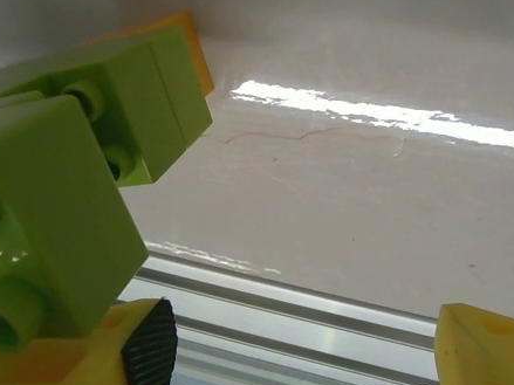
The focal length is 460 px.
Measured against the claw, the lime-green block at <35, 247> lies left.
